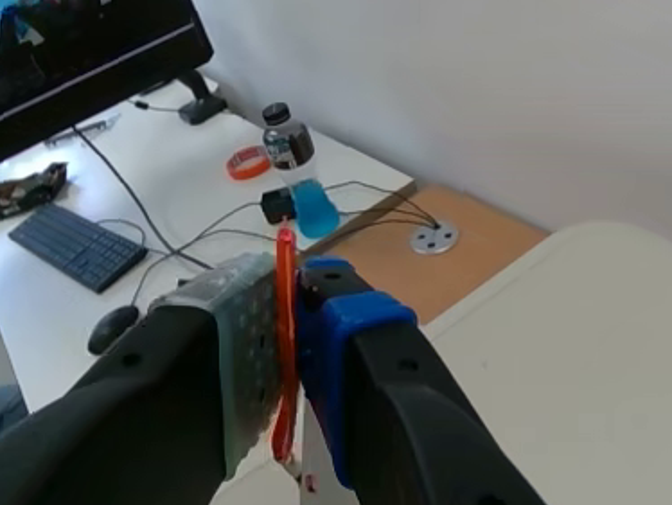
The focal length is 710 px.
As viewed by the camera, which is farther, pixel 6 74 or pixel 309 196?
pixel 6 74

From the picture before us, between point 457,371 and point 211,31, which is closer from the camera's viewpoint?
point 457,371

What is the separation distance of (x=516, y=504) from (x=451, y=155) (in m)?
1.067

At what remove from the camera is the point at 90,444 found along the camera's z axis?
75 mm

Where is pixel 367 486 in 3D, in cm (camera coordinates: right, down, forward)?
(0.4, 3.2, 9.6)

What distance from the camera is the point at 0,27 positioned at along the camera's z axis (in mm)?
1264

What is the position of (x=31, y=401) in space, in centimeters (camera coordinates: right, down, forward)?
(-44.8, 22.0, 104.2)

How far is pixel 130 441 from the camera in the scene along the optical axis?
0.081 m

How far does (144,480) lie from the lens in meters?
0.084

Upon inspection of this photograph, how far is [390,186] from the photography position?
1201 mm

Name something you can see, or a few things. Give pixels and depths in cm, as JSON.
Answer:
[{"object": "slim orange handle", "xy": [284, 342], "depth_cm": 12.5}]

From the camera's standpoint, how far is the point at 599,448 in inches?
18.74

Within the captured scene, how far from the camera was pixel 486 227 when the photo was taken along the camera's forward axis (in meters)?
1.052

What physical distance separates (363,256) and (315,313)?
0.975 m

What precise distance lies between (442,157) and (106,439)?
3.560 feet

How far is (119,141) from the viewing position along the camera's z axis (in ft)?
5.592

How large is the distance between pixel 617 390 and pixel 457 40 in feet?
1.902

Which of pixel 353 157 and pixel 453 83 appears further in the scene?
pixel 353 157
